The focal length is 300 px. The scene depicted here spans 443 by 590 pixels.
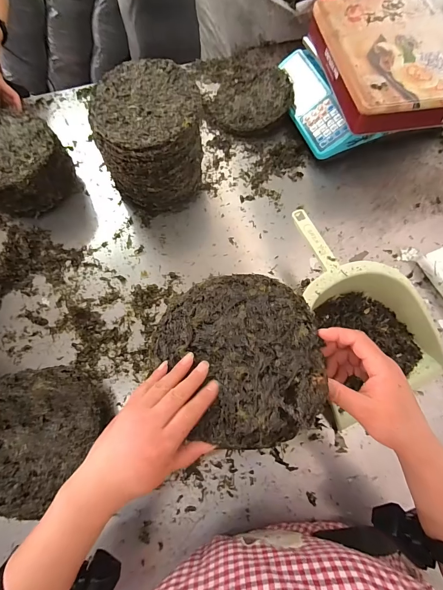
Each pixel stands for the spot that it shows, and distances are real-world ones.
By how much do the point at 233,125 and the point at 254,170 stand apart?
14.8cm

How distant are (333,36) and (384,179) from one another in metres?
0.332

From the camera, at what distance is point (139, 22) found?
1.295 meters

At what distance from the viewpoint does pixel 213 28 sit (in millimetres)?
977

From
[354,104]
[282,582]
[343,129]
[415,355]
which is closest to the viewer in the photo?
[282,582]

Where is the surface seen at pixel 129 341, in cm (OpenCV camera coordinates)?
(-17.0, 8.5, 55.2)

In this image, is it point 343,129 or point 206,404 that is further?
point 343,129

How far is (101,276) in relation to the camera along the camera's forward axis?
0.610 meters

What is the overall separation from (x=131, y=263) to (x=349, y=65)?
60.8 centimetres

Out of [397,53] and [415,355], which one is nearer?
[415,355]

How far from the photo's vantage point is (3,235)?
655 millimetres

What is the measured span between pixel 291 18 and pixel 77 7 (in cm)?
105.6

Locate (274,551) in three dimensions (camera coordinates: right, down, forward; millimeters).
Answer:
(48, 229, 268)

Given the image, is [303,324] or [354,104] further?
[354,104]

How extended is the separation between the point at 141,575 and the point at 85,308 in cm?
42.5

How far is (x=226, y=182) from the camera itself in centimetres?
71.5

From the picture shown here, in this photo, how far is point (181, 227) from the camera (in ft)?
2.186

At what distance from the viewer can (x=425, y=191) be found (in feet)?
2.318

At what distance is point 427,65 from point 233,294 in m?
0.682

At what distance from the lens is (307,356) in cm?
32.2

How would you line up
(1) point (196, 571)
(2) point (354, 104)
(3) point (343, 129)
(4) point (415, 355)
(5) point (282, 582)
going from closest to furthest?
1. (5) point (282, 582)
2. (1) point (196, 571)
3. (4) point (415, 355)
4. (2) point (354, 104)
5. (3) point (343, 129)

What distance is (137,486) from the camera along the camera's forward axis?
0.879ft

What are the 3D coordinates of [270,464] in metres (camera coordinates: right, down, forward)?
(0.076, 0.263, 0.465)
